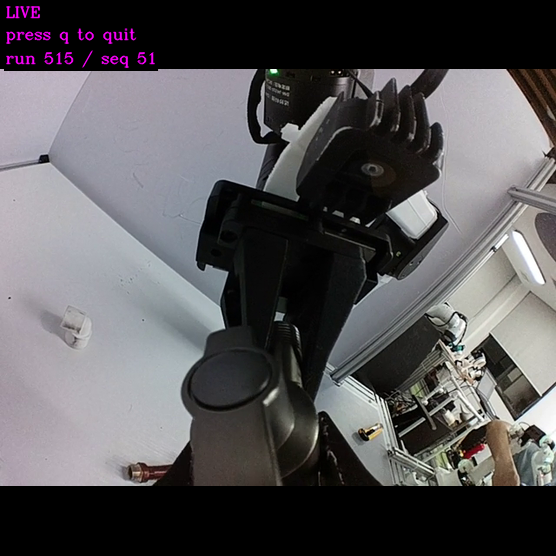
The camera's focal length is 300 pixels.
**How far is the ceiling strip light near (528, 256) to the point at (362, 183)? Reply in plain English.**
Estimated: 4.67 m.

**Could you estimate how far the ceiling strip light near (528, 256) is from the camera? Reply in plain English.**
I'd say 3.06 m.

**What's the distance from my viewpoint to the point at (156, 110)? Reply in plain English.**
That's 0.59 m.

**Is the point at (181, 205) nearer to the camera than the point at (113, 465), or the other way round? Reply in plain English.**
The point at (113, 465) is the nearer one.

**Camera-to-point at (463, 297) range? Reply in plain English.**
4.65 m or so.

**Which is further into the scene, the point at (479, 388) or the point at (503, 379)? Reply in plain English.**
That's the point at (503, 379).

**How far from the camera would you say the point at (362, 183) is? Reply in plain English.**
Roughly 0.09 m from the viewpoint.

